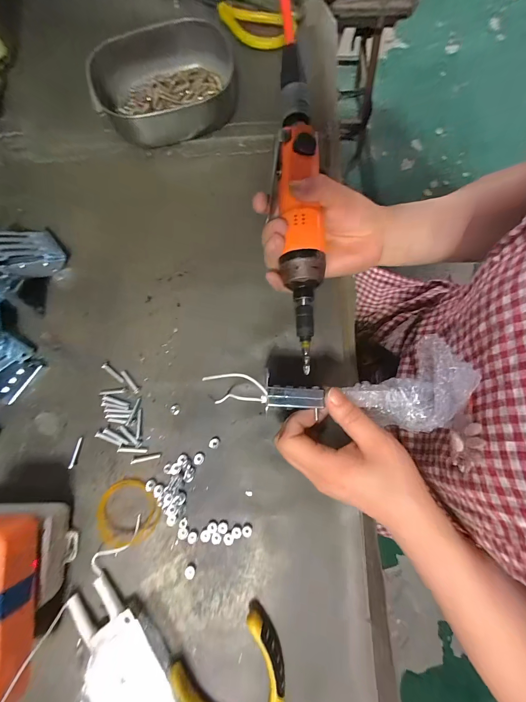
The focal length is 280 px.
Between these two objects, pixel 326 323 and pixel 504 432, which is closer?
pixel 504 432

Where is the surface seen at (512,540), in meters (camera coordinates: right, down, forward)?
(0.143, 0.108, 0.158)

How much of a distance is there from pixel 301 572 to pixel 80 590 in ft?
0.655

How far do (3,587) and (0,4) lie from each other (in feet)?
2.064

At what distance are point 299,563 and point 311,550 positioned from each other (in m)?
0.016

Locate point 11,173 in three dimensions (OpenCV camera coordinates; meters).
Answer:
(-0.298, -0.210, 0.327)

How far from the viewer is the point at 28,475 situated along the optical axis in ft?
0.864

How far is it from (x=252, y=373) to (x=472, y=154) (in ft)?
5.153

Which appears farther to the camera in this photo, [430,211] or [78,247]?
[78,247]

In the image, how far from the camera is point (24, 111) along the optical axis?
34.2 cm

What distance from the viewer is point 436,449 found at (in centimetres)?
23.2

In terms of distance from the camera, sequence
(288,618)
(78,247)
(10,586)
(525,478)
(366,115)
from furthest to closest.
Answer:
(366,115), (78,247), (288,618), (10,586), (525,478)

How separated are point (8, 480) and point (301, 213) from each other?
0.362 meters

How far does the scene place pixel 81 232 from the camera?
0.320 meters

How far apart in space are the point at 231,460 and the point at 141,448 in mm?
88

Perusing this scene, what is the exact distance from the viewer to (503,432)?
164 millimetres

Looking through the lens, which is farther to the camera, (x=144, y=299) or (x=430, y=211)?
(x=144, y=299)

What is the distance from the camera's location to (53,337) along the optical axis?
293 mm

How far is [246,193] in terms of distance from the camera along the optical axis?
0.329m

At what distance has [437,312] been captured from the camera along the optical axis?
28.7 centimetres

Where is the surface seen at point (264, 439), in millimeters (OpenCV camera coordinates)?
(2, 87, 271)

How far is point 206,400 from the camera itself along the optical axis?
10.88 inches

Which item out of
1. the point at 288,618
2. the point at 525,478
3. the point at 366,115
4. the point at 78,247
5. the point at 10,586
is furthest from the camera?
the point at 366,115
